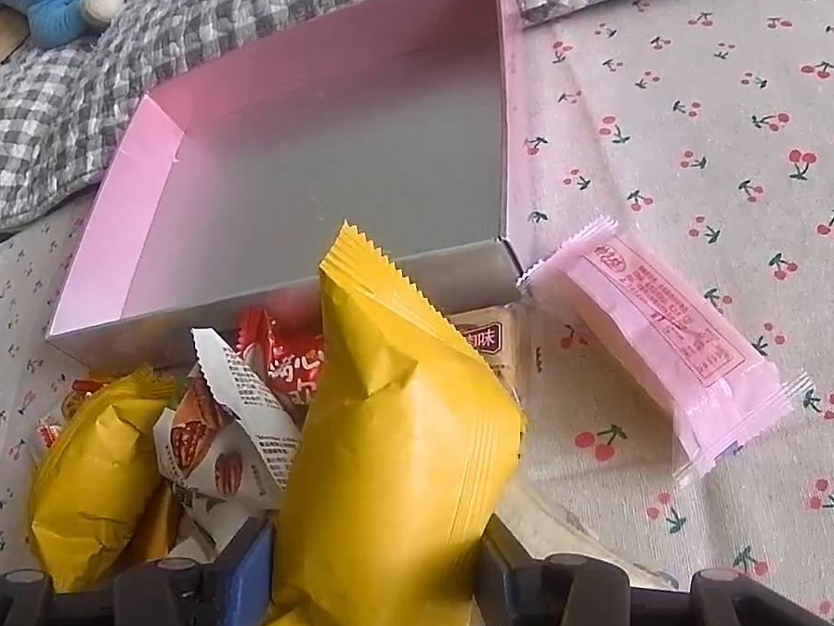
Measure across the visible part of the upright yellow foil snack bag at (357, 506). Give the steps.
Actual span: about 3.8 cm
Opposite edges: (287, 485), (478, 542)
Span in the image = sqrt((478 - 287)^2 + (542 - 485)^2) = 199 px
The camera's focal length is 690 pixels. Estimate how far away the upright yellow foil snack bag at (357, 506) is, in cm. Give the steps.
Depth = focal length * actual span / span in the image = 690 * 3.8 / 199 = 13.2 cm
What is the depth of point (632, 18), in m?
0.323
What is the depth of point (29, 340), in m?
0.449
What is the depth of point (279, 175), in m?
0.378
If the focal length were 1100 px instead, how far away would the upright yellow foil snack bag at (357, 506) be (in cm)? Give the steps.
Depth = focal length * actual span / span in the image = 1100 * 3.8 / 199 = 21.0 cm
